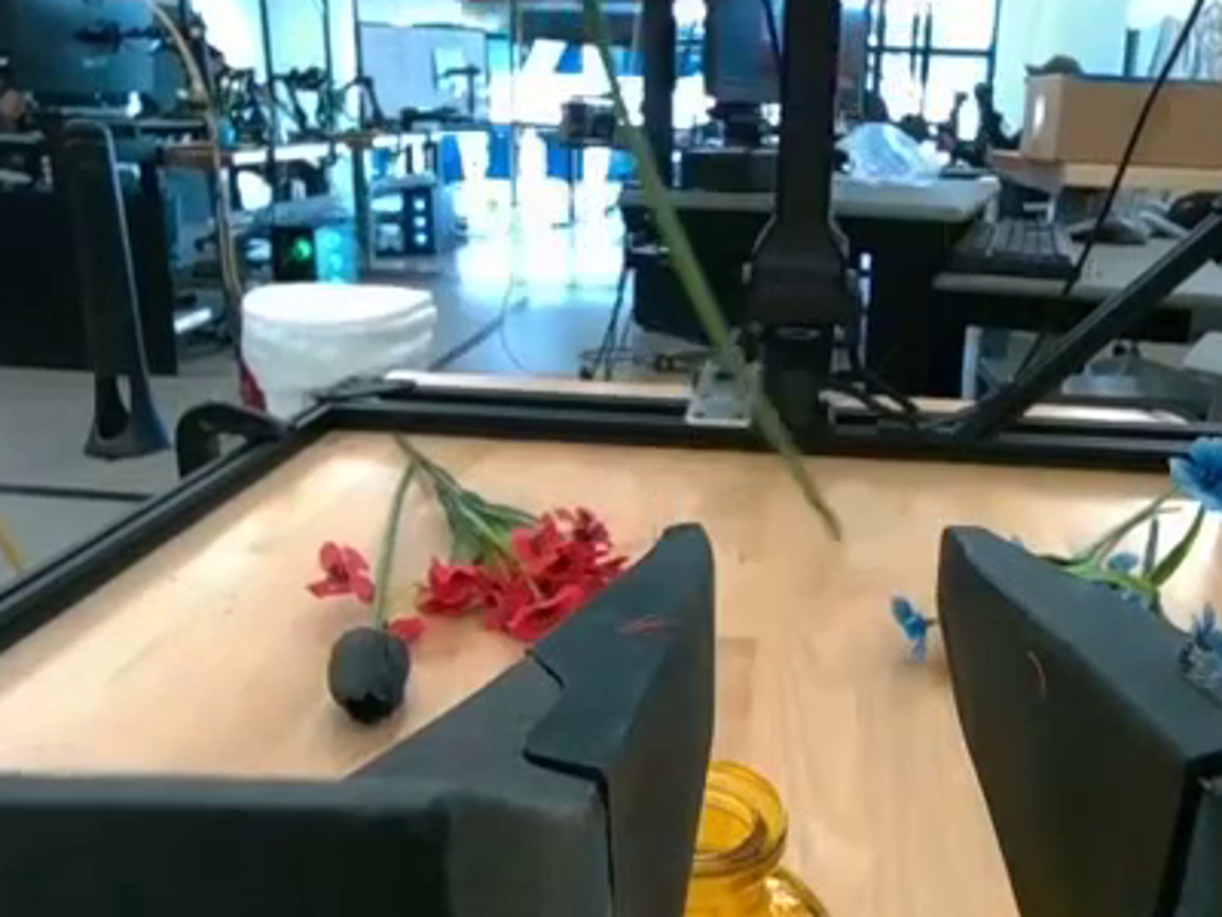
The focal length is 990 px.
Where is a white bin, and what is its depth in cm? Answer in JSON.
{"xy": [325, 331], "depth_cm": 241.0}
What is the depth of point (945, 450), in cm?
77.6
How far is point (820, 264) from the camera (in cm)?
71.8
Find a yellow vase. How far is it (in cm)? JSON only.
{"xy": [753, 912], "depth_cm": 19.7}
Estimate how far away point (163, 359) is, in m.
3.81
